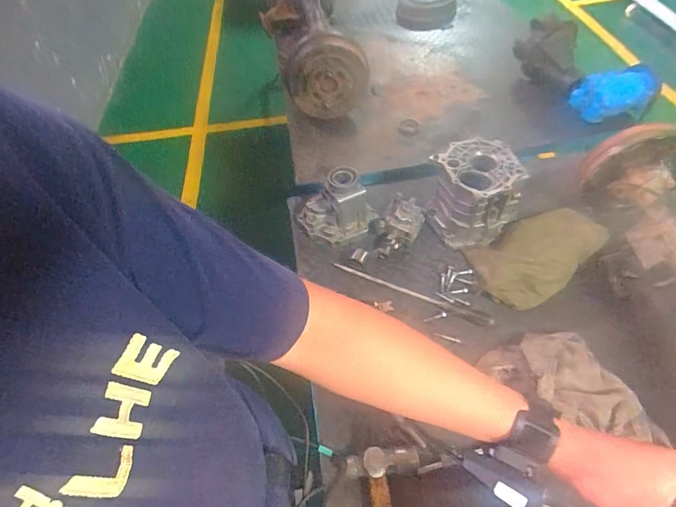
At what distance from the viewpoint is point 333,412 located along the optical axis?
0.737 meters

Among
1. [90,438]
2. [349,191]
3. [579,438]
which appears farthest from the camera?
[349,191]

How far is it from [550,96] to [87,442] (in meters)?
1.280

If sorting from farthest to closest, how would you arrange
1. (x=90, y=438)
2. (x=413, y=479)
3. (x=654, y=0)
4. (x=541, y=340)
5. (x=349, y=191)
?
(x=654, y=0) > (x=349, y=191) > (x=541, y=340) > (x=413, y=479) > (x=90, y=438)

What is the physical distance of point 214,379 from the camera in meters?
0.318

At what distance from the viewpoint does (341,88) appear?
112.5cm

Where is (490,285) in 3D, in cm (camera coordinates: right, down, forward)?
(33.5, 7.1, 85.5)

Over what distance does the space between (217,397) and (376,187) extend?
0.833 meters

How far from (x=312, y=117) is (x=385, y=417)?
2.910 ft

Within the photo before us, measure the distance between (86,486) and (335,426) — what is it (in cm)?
54.8

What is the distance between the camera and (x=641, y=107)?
39.76 inches

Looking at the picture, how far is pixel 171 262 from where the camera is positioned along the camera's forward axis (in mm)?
259

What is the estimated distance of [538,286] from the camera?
825mm

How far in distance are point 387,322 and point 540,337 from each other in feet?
1.836

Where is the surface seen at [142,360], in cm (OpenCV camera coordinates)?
(-13.2, 7.2, 26.2)

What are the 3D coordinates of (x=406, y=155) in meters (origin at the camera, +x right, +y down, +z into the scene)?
(0.199, -0.285, 1.135)

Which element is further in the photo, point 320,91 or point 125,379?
point 320,91

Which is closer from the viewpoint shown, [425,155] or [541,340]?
[541,340]

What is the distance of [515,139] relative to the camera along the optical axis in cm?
116.8

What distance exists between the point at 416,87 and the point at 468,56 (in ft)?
0.645

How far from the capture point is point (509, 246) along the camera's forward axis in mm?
870

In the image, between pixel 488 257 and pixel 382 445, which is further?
pixel 488 257

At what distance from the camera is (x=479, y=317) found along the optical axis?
82.2cm
